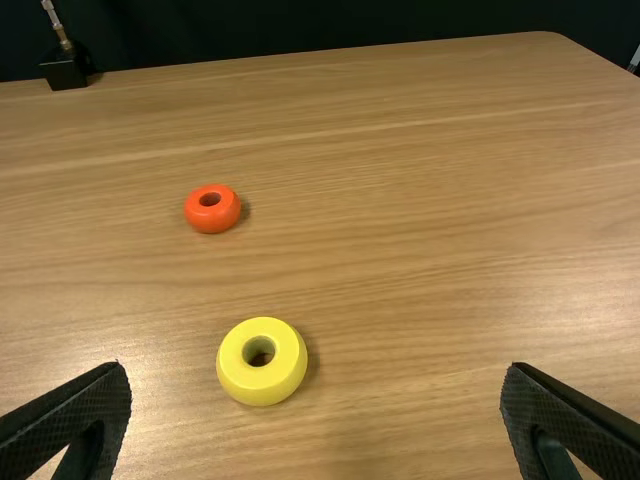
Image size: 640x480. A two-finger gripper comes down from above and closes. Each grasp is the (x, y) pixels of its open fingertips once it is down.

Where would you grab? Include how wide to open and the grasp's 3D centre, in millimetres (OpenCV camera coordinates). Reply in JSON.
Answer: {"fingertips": [[173, 225], [254, 204]], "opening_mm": 65, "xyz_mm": [-79, -22, 310]}

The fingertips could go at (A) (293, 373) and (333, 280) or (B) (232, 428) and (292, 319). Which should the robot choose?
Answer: B

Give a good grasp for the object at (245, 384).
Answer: [[201, 389], [324, 349]]

